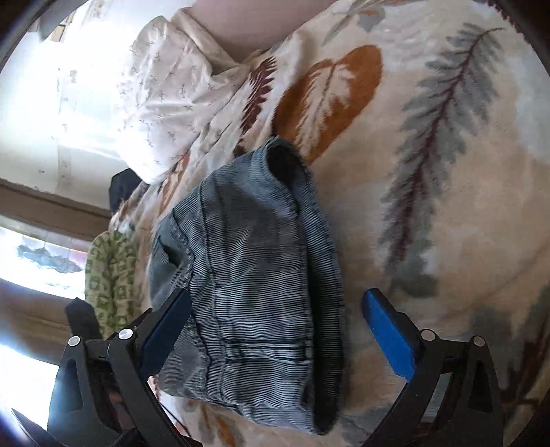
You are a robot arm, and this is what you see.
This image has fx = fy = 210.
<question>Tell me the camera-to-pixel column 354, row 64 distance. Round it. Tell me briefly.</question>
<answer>14cm or so.</answer>
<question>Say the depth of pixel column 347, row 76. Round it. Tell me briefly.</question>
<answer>Pixel column 347, row 76 sits about 14cm away.</answer>
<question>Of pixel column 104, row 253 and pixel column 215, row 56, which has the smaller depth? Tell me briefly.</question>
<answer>Pixel column 215, row 56, by the look of it.</answer>
